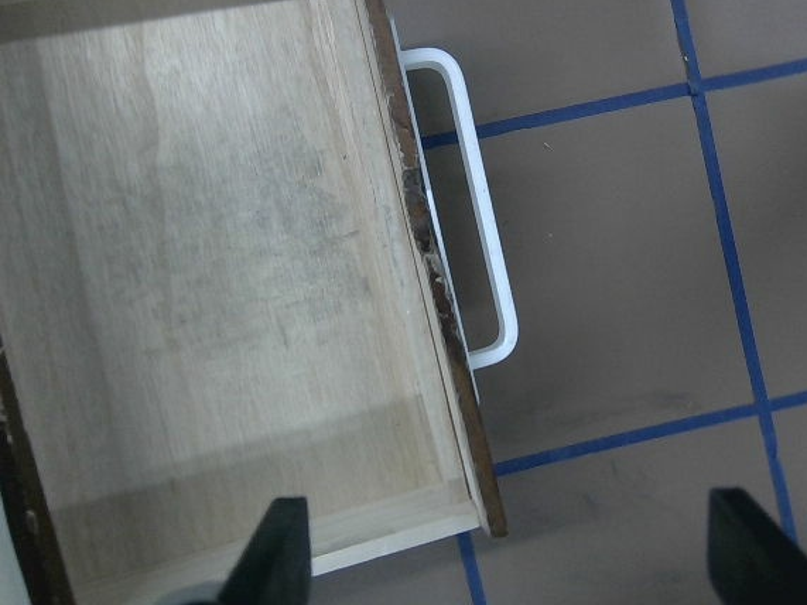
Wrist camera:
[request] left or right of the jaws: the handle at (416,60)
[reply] left
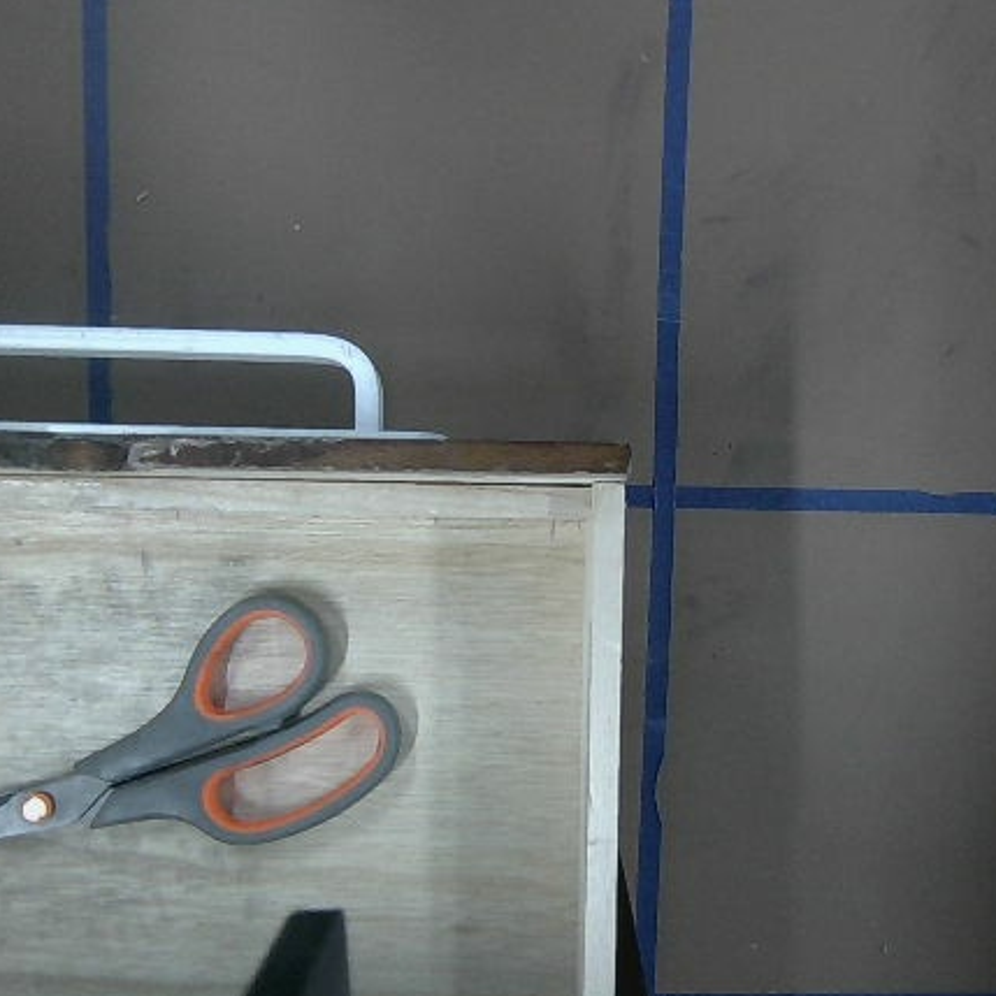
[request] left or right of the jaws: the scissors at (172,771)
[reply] left
